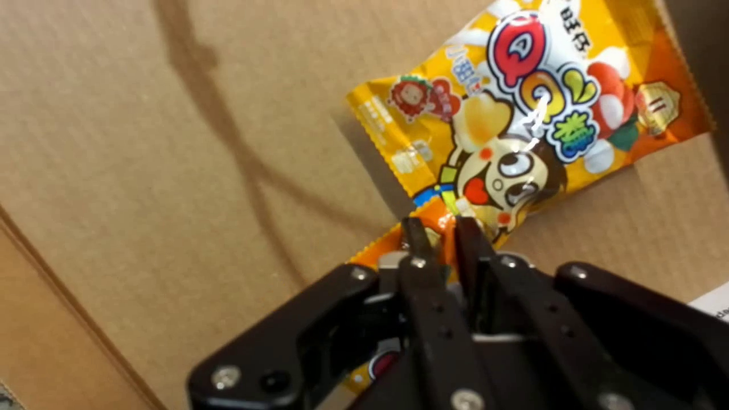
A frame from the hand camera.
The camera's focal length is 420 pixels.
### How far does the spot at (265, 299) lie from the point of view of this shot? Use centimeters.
around 18.6cm

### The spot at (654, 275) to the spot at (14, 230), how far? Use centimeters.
around 28.2cm

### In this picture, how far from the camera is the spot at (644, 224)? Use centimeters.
around 19.0cm

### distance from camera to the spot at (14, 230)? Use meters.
around 0.174m

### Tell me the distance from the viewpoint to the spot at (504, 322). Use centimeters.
around 11.9cm

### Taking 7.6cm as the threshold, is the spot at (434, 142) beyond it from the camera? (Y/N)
Y

